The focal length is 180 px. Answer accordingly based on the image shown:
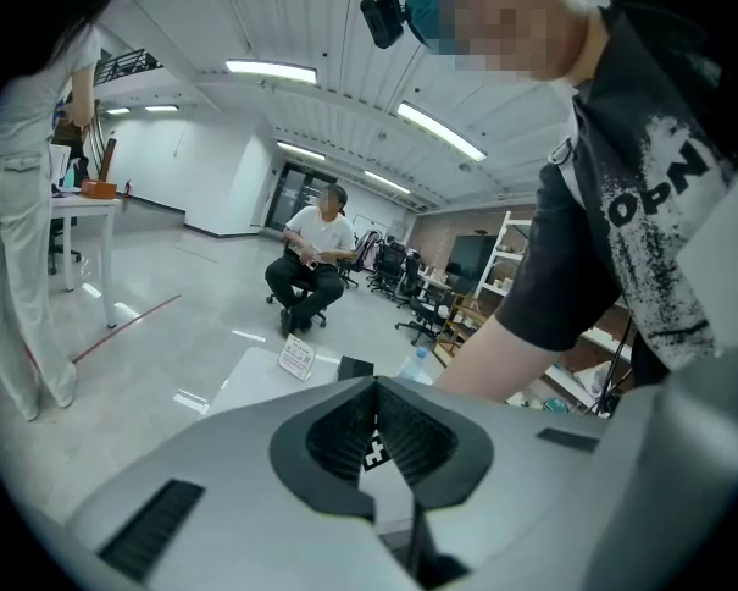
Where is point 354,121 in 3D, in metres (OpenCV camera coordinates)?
(-0.280, -3.019, 2.457)

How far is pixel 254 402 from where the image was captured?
429mm

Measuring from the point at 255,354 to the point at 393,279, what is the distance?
3584 millimetres

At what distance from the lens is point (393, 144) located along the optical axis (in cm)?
285.5

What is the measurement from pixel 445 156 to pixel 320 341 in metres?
3.177

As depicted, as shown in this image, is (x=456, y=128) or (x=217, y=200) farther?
(x=217, y=200)

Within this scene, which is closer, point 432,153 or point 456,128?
point 456,128

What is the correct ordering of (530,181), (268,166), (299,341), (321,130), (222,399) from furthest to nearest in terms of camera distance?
(268,166) → (321,130) → (530,181) → (299,341) → (222,399)

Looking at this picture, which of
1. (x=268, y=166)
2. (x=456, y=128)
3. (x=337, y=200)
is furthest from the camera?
(x=268, y=166)

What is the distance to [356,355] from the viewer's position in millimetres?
1595

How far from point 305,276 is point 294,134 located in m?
4.278

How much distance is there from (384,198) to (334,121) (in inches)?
116.38

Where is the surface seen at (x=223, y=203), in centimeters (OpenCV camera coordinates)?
(-313.2, -194.0, 311.4)

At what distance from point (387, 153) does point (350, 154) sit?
109.8 cm

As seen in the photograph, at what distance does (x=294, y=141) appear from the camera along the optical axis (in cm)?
346.8

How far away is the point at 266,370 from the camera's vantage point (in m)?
0.556

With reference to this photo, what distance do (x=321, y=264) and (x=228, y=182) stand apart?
3556 mm

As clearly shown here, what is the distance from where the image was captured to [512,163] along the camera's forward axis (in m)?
1.884

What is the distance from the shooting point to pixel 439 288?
354.6cm

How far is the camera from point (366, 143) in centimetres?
311.7

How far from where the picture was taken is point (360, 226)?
545.6 centimetres

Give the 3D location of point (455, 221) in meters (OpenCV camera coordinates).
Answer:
(2.070, -1.764, 3.958)
